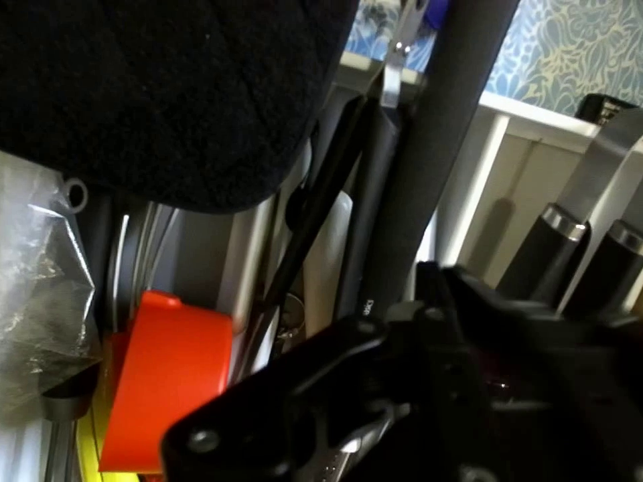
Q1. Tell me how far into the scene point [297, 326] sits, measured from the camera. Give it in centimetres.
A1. It's 30 centimetres away.

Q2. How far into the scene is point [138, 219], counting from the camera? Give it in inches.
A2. Somewhere near 10 inches.

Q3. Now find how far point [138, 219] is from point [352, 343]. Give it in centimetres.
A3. roughly 18 centimetres

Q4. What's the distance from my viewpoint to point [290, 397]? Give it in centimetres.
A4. It's about 10 centimetres away.

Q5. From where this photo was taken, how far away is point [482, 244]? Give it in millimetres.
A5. Roughly 303 millimetres.

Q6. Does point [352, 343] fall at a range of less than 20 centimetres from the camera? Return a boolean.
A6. true

